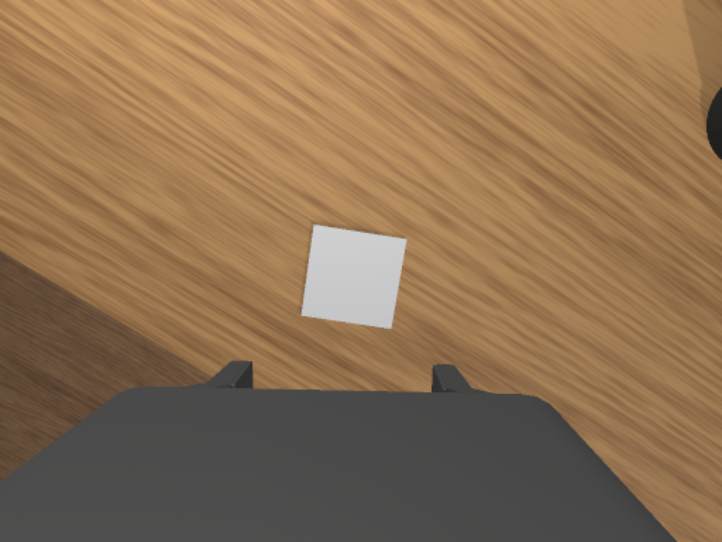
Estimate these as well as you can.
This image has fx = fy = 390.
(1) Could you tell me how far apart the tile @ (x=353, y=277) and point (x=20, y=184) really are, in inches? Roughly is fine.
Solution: Approximately 13 in
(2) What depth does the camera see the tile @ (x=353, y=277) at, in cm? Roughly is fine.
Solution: Approximately 37 cm
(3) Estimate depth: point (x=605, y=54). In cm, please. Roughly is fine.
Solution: Approximately 35 cm
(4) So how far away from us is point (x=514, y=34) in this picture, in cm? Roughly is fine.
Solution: Approximately 35 cm
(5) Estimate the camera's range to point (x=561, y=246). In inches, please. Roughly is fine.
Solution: Approximately 15 in
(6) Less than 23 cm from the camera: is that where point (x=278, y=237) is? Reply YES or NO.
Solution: NO
